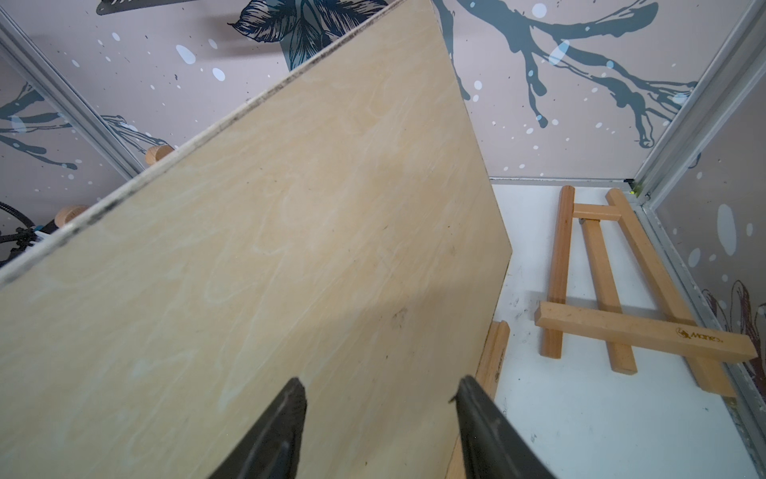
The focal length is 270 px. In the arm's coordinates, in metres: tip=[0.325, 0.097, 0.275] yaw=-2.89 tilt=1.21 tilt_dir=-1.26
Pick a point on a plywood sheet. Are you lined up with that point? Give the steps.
Plywood sheet: at (304, 250)
Spot straight below the gripper: (407, 448)
Offset right in the picture ≈ -0.039 m
Offset up in the picture ≈ 0.058 m
Picture right, in the arm's axes = (cos(yaw), sin(yaw)) = (cos(-2.89), sin(-2.89)) = (-0.969, -0.249)
Picture up, in the arm's axes = (-sin(yaw), cos(yaw)) = (0.249, -0.969)
Move = offset right × picture right + offset up × picture up = -0.039 × (-0.969, -0.249) + 0.058 × (0.249, -0.969) = (0.052, -0.046) m
New position = tip + move = (0.325, 0.097) + (0.052, -0.046) = (0.377, 0.051) m
Length of the move = √(0.052² + (-0.046)²) = 0.069 m
Lined up (within 0.02 m)? 0.069 ≥ 0.02, so no
